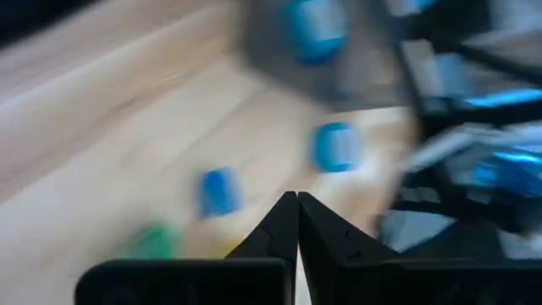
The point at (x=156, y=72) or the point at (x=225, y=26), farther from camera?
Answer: the point at (x=225, y=26)
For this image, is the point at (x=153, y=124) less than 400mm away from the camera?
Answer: yep
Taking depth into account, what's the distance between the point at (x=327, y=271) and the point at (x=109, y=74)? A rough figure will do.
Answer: about 197mm
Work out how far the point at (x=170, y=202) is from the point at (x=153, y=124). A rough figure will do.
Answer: about 62mm
